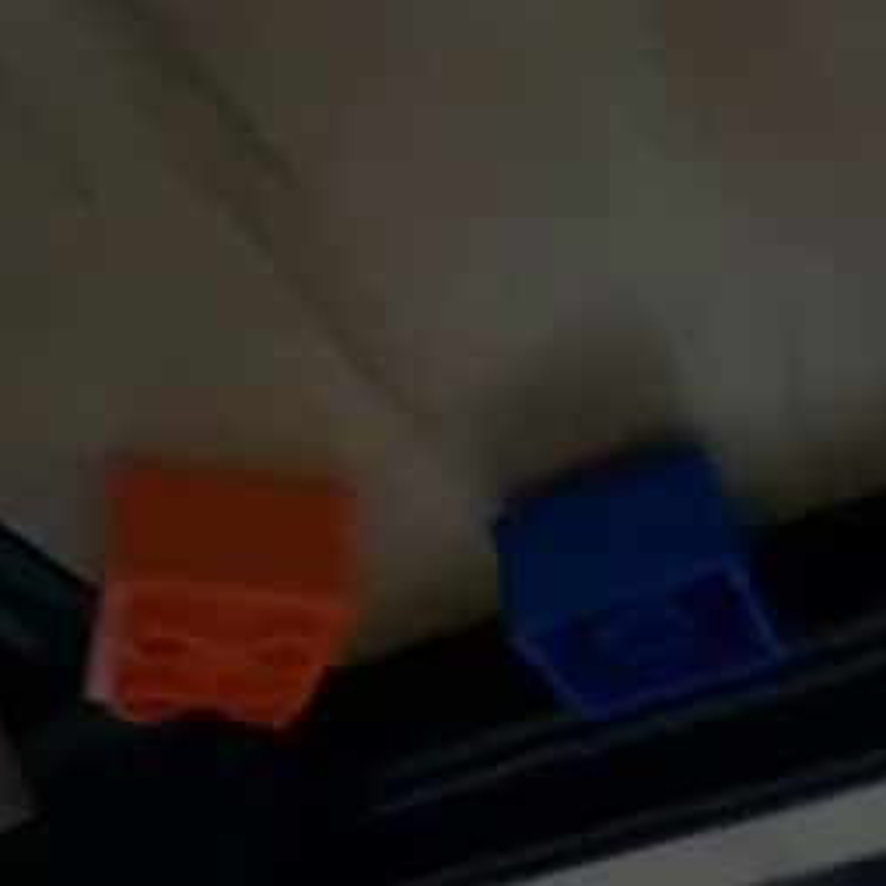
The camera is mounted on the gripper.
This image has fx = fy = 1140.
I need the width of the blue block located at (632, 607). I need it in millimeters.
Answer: 34
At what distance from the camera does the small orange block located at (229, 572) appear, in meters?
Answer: 0.148
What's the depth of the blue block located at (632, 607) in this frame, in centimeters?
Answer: 16.4
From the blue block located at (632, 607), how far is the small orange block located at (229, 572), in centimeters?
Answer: 5.6
